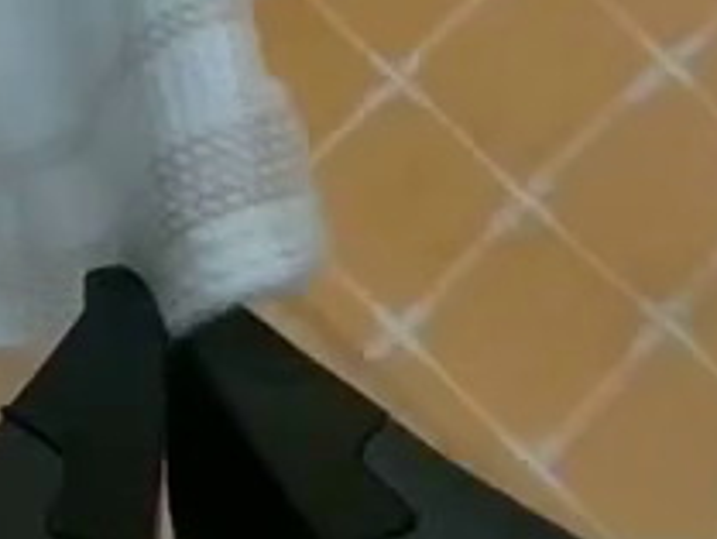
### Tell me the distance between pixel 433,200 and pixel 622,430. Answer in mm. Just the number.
59

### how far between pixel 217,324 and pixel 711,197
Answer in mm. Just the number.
161

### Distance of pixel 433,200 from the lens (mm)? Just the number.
227

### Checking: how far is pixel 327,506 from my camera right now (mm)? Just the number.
67

